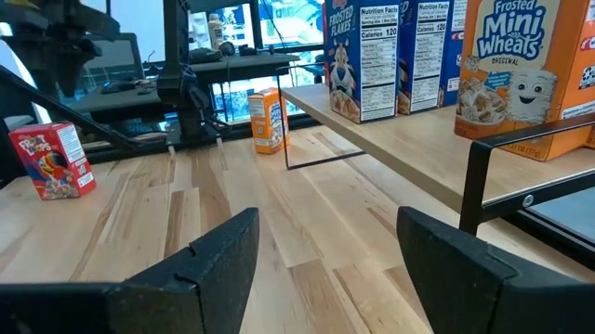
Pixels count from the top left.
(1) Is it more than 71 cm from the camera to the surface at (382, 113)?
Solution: no
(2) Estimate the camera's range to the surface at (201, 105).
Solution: 69.6 cm
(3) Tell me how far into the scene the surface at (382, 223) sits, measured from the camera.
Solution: 39.0 cm
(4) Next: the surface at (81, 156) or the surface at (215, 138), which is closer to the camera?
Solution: the surface at (81, 156)
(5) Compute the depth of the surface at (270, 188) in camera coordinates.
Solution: 49.9 cm
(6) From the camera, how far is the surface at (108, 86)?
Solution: 118.1 cm
